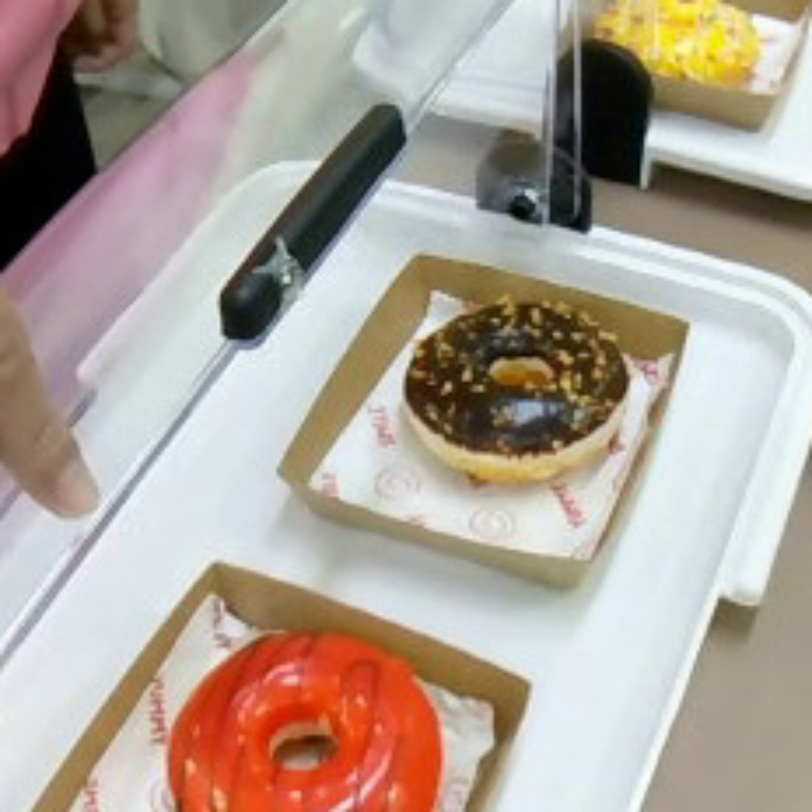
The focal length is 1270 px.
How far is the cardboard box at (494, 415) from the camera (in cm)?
53.3
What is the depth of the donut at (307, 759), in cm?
42.3
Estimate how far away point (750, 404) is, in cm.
54.4
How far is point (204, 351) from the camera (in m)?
0.311
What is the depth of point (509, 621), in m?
0.482
